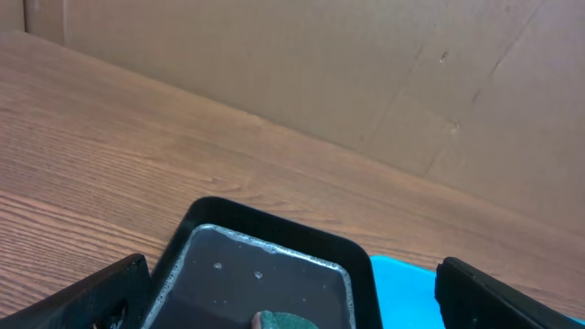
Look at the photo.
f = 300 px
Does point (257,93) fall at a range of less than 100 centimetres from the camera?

Yes

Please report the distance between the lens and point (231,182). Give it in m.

0.40

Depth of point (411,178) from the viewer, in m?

0.62

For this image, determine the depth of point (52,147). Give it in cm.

34

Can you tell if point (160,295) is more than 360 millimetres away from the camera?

No

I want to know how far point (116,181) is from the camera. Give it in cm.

33

